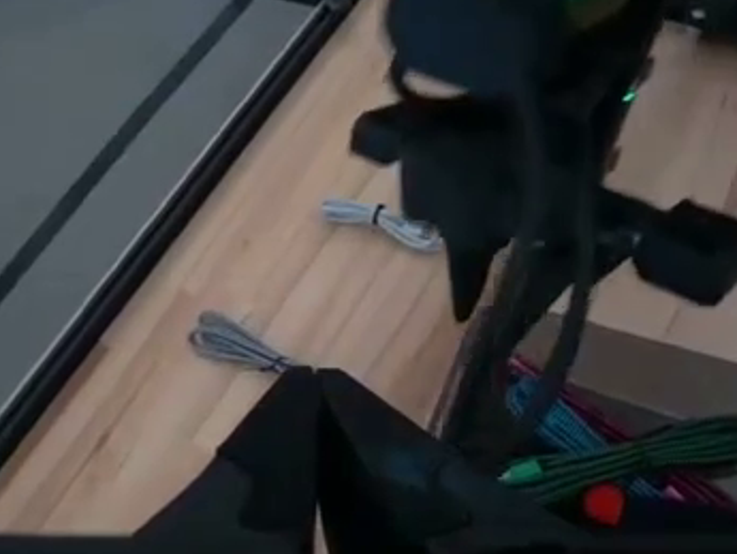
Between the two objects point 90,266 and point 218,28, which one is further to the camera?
point 218,28

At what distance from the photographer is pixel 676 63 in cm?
62.1

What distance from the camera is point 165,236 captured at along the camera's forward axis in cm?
61.3

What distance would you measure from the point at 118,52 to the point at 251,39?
44.8 centimetres

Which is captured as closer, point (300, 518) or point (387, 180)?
point (300, 518)

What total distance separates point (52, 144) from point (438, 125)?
1.952 meters

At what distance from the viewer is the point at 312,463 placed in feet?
0.247

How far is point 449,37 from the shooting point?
0.222 meters

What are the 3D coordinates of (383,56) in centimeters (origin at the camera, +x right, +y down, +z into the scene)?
(1.2, -21.5, 68.7)

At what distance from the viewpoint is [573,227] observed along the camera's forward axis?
1.002ft

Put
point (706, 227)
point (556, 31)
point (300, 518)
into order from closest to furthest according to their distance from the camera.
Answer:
1. point (300, 518)
2. point (556, 31)
3. point (706, 227)

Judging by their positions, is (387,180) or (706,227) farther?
(387,180)

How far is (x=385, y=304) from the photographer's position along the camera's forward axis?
550mm

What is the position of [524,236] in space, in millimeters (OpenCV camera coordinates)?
(56, -15, 267)

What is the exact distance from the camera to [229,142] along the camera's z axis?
65.1cm

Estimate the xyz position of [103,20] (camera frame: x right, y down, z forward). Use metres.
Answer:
(-0.872, -0.849, 2.182)

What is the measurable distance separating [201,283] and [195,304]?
0.84 inches

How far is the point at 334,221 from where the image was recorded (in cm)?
59.8

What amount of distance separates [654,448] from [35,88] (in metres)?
2.170

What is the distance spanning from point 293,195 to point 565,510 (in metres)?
0.340

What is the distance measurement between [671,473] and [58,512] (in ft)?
1.393

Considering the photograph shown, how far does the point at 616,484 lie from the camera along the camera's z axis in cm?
41.7

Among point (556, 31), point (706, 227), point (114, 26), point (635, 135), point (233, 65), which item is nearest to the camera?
point (556, 31)
